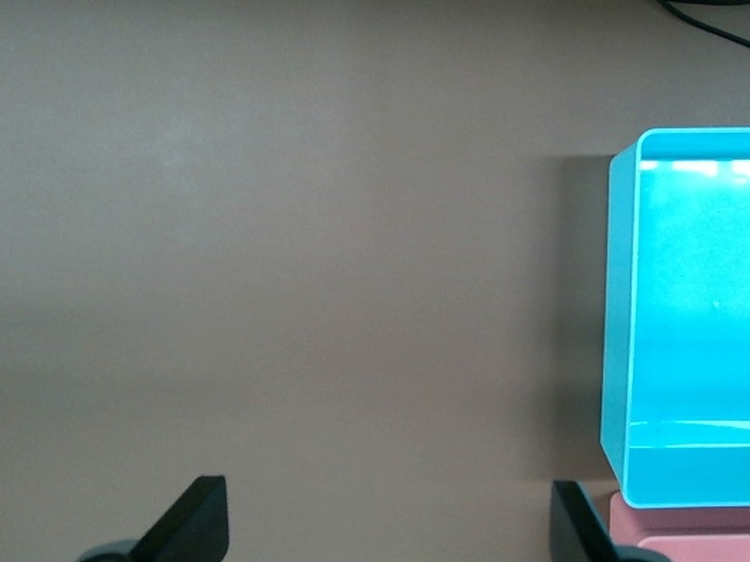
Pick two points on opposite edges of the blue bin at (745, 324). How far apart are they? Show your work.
Physical span ≈ 32.0 cm
Edge pixels: (742, 129), (742, 505)
Span in pixels = 505 - 129 = 376 px
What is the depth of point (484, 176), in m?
0.532
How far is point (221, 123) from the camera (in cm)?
52.6
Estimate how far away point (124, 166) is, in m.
0.533
